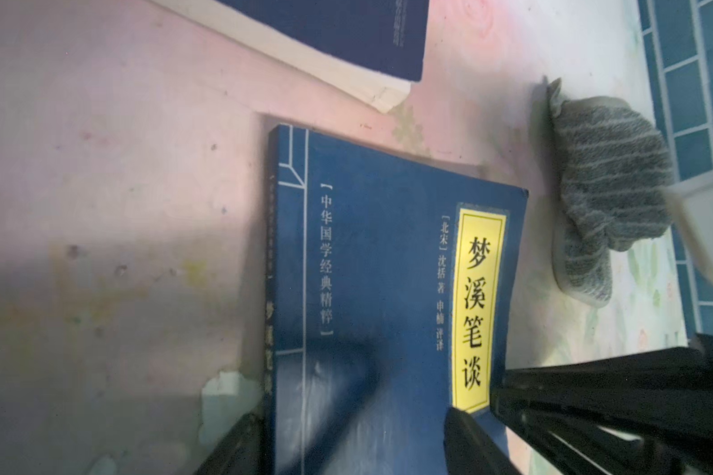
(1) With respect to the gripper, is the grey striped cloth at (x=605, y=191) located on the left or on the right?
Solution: Right.
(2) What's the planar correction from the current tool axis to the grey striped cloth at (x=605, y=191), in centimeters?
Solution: Right 17.1 cm and up 2.6 cm.
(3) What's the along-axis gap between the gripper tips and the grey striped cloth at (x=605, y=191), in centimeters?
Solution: 13.7 cm.
